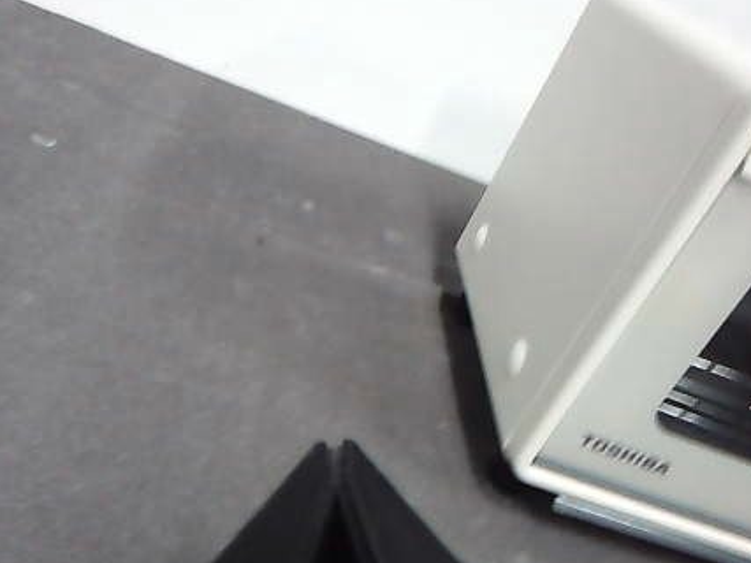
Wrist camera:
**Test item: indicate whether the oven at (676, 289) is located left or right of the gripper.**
right

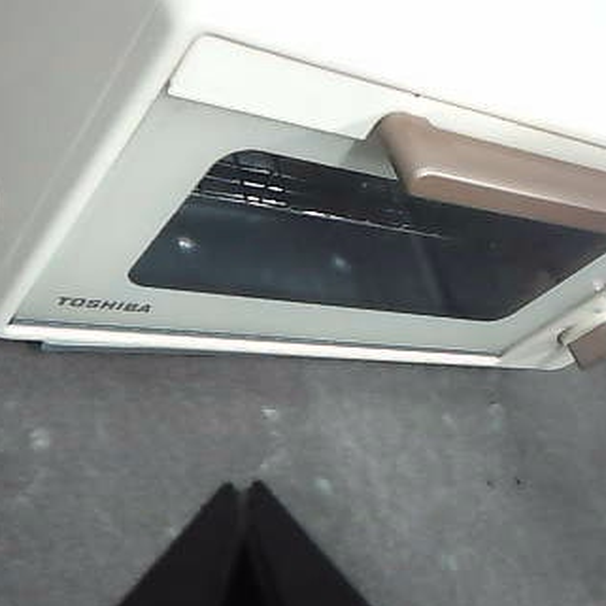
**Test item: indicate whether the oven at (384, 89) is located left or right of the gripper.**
right

